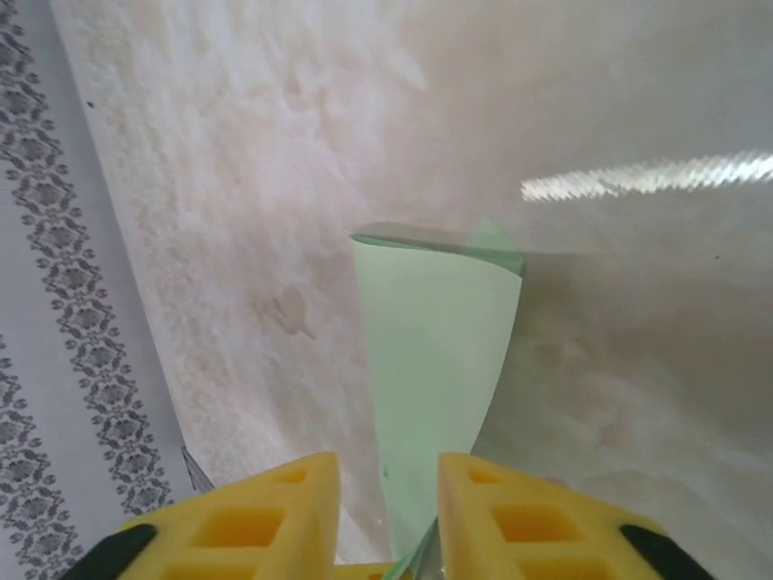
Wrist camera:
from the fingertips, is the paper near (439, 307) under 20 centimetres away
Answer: yes
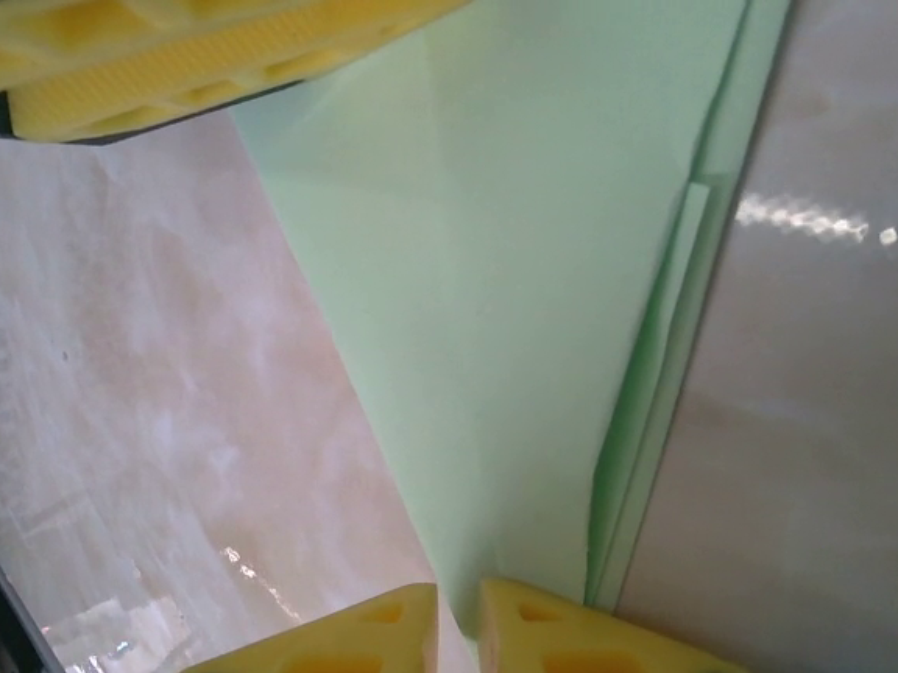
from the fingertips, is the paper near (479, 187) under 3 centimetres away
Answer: no
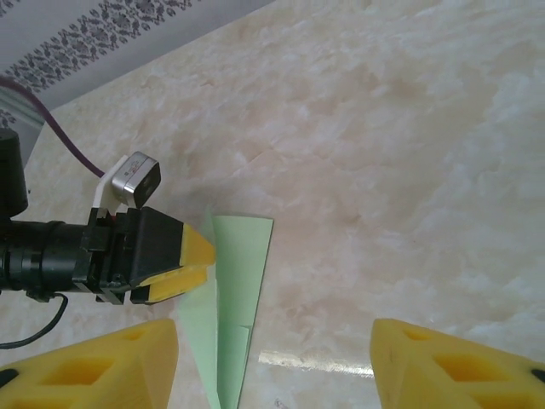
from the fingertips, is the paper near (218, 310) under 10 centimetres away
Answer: no
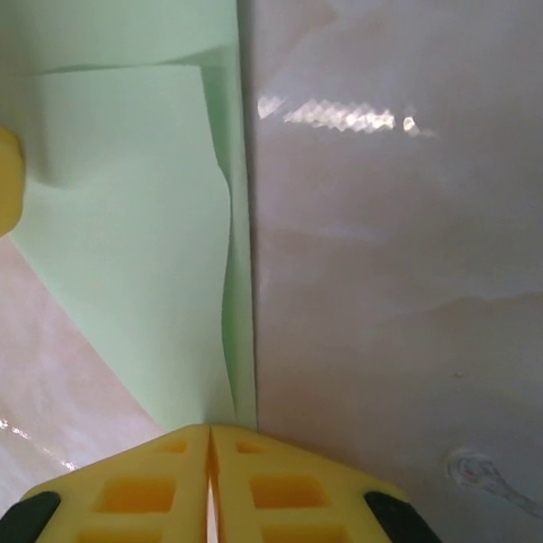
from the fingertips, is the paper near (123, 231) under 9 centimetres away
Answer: yes
